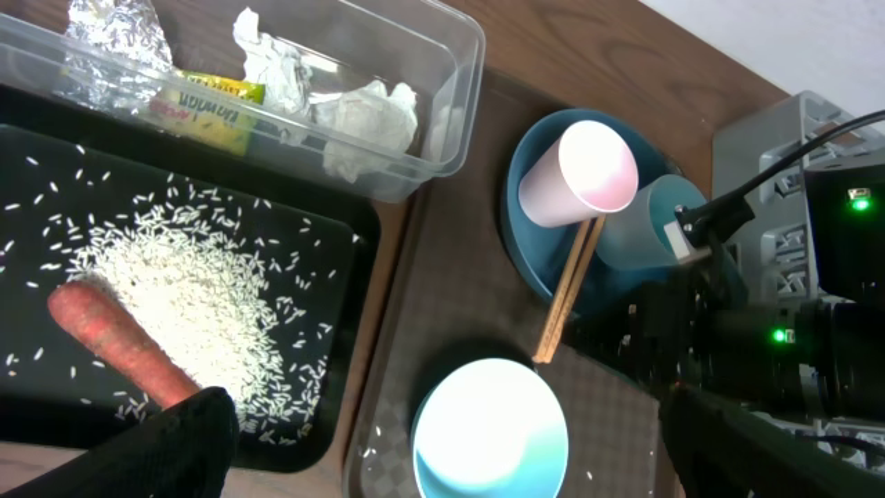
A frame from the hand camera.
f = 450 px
Which one is closer up, the chopstick near x=585, y=244 or the black tray near x=47, y=126?
a. the chopstick
b. the black tray
b.
Would the pink cup near x=578, y=184 go between two walls 20 cm apart?
a. No
b. Yes
b.
Kindly provide the distance between the brown tray near x=465, y=309 and the chopstick near x=585, y=244.
a. 11.8 cm
b. 7.3 cm
a.
